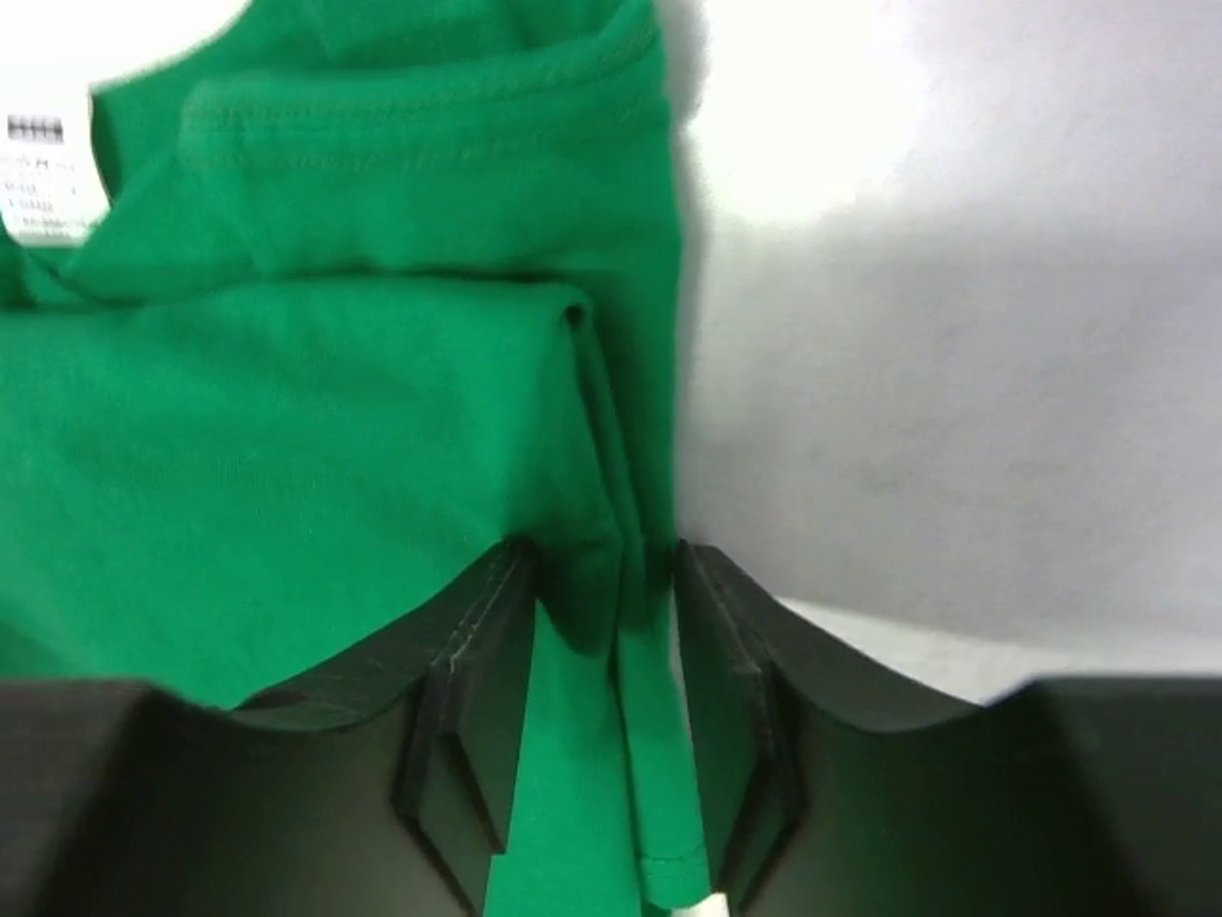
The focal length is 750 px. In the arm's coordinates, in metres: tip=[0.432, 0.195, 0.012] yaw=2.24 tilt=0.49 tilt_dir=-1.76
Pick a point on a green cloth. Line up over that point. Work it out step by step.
Green cloth: at (354, 344)
Spot straight below the gripper: (592, 550)
Error right in the picture ≈ -0.039 m
Error up in the picture ≈ 0.042 m
Picture right, in the arm's axes = (cos(yaw), sin(yaw)) = (cos(2.24), sin(2.24)) = (-0.620, 0.784)
Picture up, in the arm's axes = (-sin(yaw), cos(yaw)) = (-0.784, -0.620)
Move = error right * picture right + error up * picture up = -0.039 * (-0.620, 0.784) + 0.042 * (-0.784, -0.620) = (-0.009, -0.057) m
Target = tip + move = (0.432, 0.195) + (-0.009, -0.057) = (0.423, 0.138) m
Length of the move = sqrt((-0.009)^2 + (-0.057)^2) = 0.058 m
Already lined up (within 0.02 m)? 0.058 >= 0.02, so no
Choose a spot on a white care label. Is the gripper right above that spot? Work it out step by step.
White care label: at (52, 195)
Spot straight below the gripper: (592, 550)
Error right in the picture ≈ -0.113 m
Error up in the picture ≈ 0.062 m
Picture right, in the arm's axes = (cos(yaw), sin(yaw)) = (cos(2.24), sin(2.24)) = (-0.620, 0.784)
Picture up, in the arm's axes = (-sin(yaw), cos(yaw)) = (-0.784, -0.620)
Move = error right * picture right + error up * picture up = -0.113 * (-0.620, 0.784) + 0.062 * (-0.784, -0.620) = (0.021, -0.127) m
Target = tip + move = (0.432, 0.195) + (0.021, -0.127) = (0.453, 0.068) m
Length of the move = sqrt(0.021^2 + (-0.127)^2) = 0.129 m
Lined up (within 0.02 m)? 0.129 >= 0.02, so no
